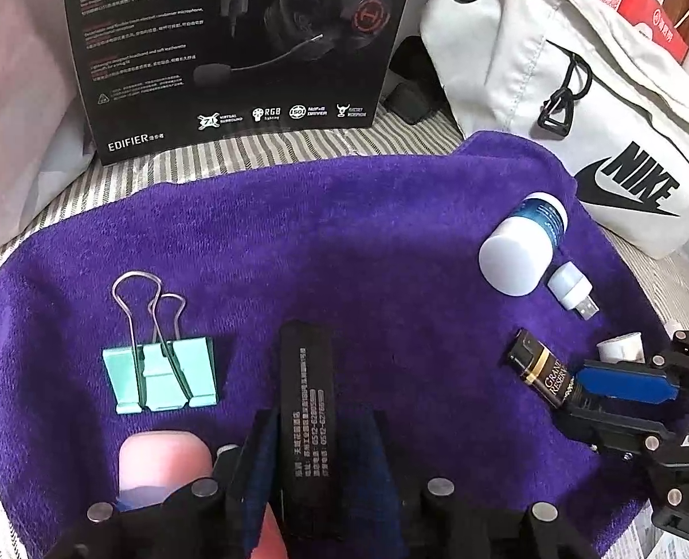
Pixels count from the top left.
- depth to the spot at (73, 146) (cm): 17.1
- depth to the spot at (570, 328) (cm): 17.9
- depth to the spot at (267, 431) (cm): 10.0
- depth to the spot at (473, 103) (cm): 25.0
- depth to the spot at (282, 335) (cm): 13.2
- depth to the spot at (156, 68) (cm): 16.3
